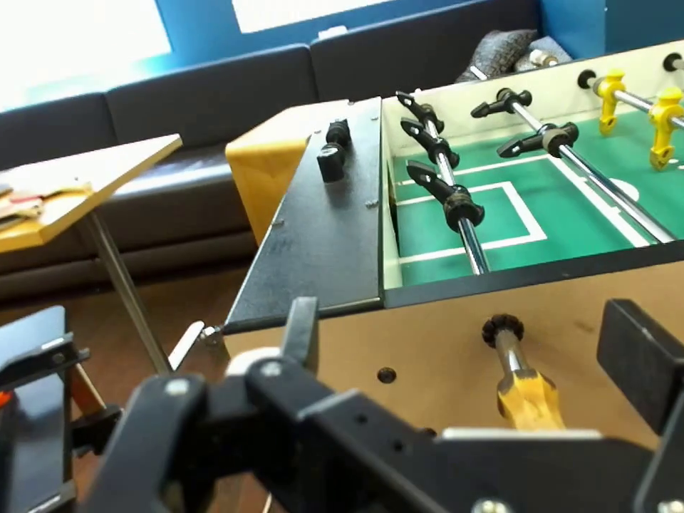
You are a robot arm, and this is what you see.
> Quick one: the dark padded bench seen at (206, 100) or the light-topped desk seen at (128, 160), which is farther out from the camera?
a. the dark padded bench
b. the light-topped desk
a
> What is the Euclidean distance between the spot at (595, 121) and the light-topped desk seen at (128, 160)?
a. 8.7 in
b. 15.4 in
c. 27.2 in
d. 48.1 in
d
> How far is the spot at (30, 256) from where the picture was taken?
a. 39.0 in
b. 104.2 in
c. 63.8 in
b
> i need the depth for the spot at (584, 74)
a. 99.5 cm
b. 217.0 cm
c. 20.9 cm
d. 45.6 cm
a
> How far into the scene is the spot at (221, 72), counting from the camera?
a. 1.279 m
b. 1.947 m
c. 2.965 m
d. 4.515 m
c
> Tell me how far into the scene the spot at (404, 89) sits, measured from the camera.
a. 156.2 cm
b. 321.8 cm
b
